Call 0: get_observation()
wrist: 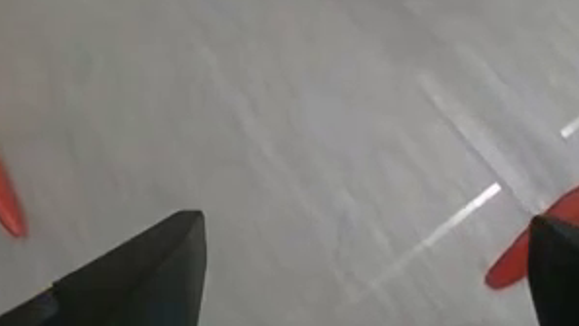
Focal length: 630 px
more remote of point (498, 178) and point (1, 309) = point (1, 309)
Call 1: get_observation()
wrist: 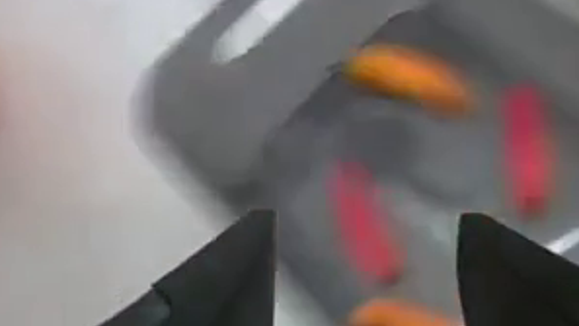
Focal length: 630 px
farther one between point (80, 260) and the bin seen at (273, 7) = point (80, 260)
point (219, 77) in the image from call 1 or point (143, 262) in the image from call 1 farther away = point (143, 262) in the image from call 1
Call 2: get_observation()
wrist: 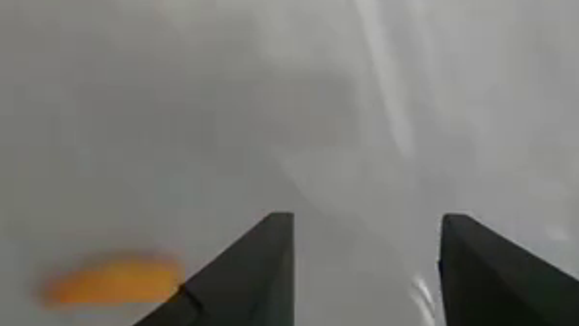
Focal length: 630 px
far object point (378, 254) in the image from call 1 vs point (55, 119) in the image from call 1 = point (55, 119) in the image from call 1
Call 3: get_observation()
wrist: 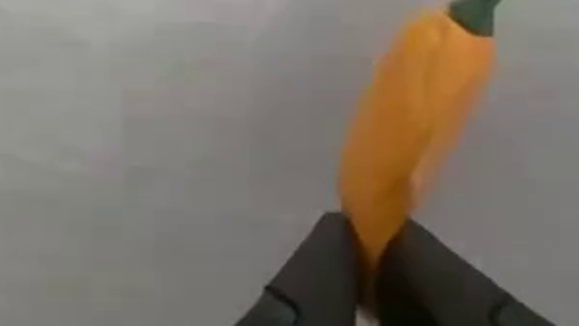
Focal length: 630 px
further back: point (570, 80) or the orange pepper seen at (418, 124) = point (570, 80)
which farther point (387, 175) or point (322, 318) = point (387, 175)
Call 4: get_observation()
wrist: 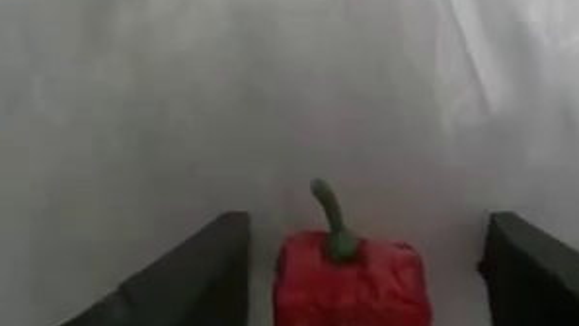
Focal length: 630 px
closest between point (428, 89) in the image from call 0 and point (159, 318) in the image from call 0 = point (159, 318) in the image from call 0
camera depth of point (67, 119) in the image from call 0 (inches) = 12.8
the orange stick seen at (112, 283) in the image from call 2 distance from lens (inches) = 9.4
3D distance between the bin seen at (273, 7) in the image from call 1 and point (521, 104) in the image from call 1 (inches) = 4.4
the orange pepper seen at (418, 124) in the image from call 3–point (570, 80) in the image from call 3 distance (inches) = 2.1
